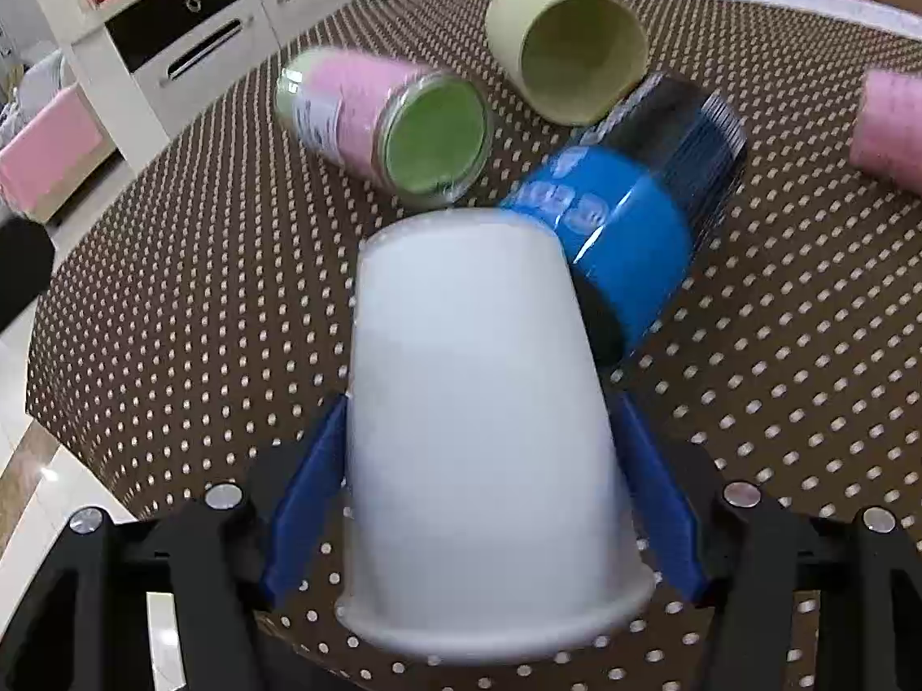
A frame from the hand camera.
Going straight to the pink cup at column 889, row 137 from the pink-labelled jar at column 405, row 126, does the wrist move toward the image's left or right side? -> right
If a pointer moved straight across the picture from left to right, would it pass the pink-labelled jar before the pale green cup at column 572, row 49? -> yes
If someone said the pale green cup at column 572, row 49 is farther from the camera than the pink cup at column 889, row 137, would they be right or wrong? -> right
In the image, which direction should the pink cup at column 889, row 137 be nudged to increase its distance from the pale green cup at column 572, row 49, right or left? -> right
